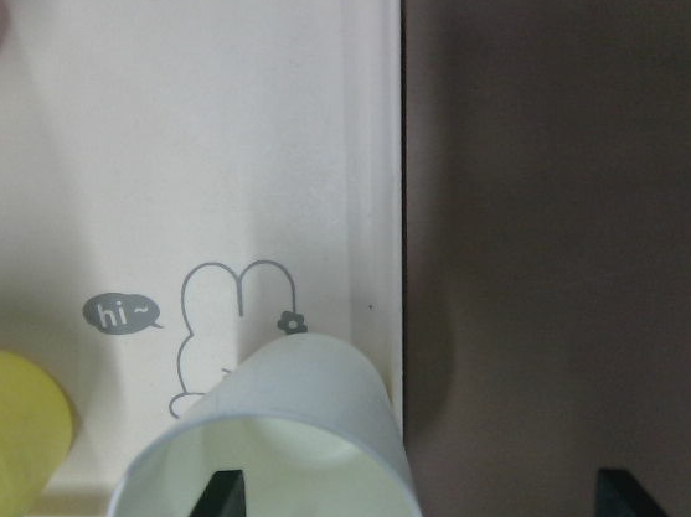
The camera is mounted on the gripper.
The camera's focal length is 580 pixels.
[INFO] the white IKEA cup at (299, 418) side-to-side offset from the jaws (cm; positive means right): -3.2
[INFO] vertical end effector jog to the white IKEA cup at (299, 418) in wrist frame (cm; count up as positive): 2.6
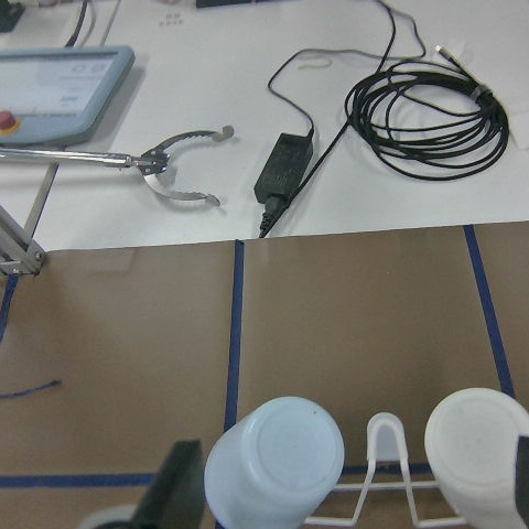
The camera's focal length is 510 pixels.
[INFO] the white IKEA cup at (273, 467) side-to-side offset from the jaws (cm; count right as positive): -3.5
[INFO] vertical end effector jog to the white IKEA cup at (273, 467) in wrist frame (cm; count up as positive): -5.8
